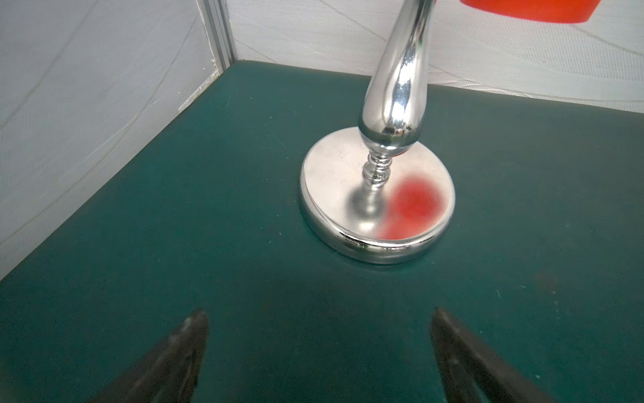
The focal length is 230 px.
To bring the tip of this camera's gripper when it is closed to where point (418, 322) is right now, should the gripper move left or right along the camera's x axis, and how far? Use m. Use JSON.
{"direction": "right", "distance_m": 0.070}

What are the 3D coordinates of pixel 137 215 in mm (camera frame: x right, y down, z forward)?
(-168, 18, 209)

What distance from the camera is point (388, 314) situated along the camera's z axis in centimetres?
16.0

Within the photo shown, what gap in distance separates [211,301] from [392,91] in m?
0.184

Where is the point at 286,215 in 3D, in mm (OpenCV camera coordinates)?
(-29, 18, 209)

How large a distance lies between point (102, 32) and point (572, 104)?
2.000ft

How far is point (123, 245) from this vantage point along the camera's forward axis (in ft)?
0.623

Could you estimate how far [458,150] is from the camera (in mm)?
266

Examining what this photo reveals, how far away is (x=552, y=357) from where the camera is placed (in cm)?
14.5

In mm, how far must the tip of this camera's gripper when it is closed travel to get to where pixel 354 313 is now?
75

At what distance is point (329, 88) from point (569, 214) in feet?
1.022

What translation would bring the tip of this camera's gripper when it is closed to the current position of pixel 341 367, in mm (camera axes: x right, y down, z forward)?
(15, 51, 46)

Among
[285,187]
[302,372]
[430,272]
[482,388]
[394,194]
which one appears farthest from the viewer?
[285,187]

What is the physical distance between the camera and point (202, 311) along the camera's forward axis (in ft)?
0.526

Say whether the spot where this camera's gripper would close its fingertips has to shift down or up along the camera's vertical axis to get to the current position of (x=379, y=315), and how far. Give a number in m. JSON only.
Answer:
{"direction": "down", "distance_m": 0.029}

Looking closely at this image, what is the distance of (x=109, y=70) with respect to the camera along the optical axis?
0.251m

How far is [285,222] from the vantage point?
0.205 meters

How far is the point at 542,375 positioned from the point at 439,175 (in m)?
0.144

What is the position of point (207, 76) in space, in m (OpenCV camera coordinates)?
(-0.191, -0.190, 0.388)

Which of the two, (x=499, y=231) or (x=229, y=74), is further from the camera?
(x=229, y=74)

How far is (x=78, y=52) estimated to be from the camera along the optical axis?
0.222 m

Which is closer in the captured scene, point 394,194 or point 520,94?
point 394,194

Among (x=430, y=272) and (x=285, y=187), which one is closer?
(x=430, y=272)

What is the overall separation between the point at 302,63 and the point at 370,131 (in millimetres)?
298

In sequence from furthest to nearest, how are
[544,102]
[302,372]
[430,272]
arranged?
1. [544,102]
2. [430,272]
3. [302,372]

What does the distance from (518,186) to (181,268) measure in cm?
32.6

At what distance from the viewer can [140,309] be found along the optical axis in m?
0.160
